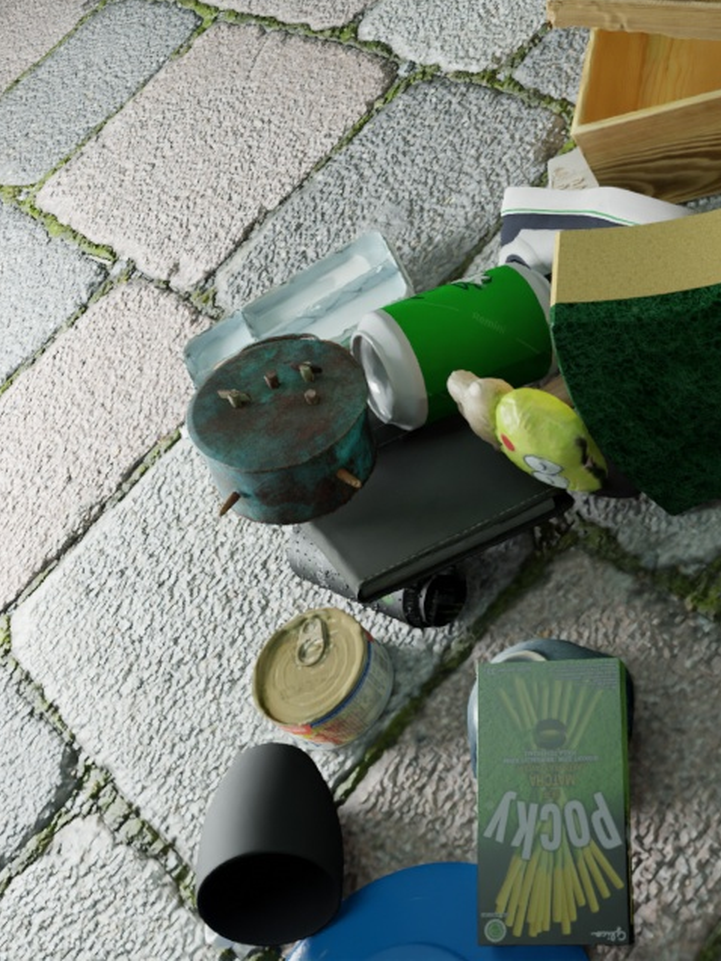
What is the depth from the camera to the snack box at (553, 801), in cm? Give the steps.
Edges: (549, 661), (555, 945)
True size parallel to the image plane ≈ 15.4 cm
Apparent size = √((555 - 549)² + (945 - 661)²) = 284 px
Focal length ≈ 1380 px
Distance = focal length · true size / apparent size = 1380 · 15.4 / 284 = 74.8 cm
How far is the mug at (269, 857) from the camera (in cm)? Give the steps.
Edges: (271, 741), (271, 945)
True size parallel to the image plane ≈ 12.3 cm
Apparent size = 945 - 741 = 204 px
Distance = focal length · true size / apparent size = 1380 · 12.3 / 204 = 83.2 cm
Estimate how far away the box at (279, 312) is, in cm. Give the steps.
Edges: (195, 386), (398, 261)
True size parallel to the image plane ≈ 19.3 cm
Apparent size = √((398 - 195)² + (386 - 261)²) = 238 px
Distance = focal length · true size / apparent size = 1380 · 19.3 / 238 = 111.9 cm
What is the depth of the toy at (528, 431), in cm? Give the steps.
Edges: (453, 371), (601, 489)
True size parallel to the image plane ≈ 12.0 cm
Apparent size = √((601 - 453)² + (489 - 371)²) = 189 px
Distance = focal length · true size / apparent size = 1380 · 12.0 / 189 = 87.6 cm
